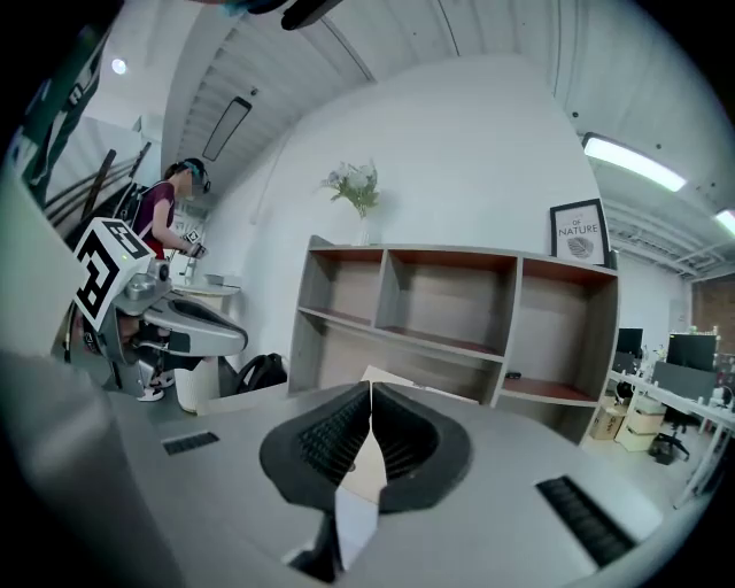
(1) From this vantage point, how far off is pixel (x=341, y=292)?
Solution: Approximately 68.3 centimetres.
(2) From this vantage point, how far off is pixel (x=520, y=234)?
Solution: Approximately 39.7 centimetres.
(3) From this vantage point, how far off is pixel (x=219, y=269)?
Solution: Approximately 155.2 centimetres.
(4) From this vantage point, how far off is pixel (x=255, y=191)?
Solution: Approximately 139.8 centimetres.
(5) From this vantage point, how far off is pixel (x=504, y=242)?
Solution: Approximately 41.9 centimetres.
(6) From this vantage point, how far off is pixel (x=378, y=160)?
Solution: Approximately 68.1 centimetres.
